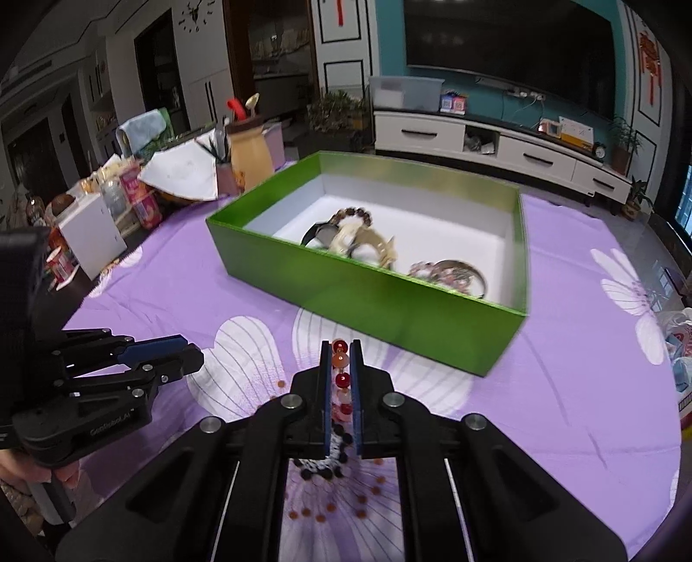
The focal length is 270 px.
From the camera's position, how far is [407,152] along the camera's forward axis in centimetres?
164.2

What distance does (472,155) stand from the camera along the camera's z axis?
146.3 centimetres

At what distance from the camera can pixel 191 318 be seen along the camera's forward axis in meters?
0.24

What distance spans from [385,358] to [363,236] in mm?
123

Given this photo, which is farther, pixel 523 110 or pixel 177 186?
pixel 523 110

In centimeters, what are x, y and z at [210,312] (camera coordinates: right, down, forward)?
(-13.1, 3.1, 24.1)

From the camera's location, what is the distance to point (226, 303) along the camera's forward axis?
0.25m

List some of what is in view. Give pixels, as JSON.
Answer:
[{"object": "red-and-peach bracelet", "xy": [340, 368]}, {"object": "dark bead bracelet", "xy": [355, 213]}]

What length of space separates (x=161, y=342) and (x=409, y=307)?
17.8cm

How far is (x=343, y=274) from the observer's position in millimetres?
176

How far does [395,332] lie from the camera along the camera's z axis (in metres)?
0.19

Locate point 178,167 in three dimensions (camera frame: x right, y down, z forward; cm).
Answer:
(-31.5, -21.8, 40.7)

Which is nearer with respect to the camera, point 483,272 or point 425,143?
point 483,272

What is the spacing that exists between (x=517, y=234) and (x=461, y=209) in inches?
4.17

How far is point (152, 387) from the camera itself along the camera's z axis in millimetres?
115

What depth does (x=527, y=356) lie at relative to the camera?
177mm

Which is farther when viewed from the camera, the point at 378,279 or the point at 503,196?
the point at 503,196

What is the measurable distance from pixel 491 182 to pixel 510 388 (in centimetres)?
22.2
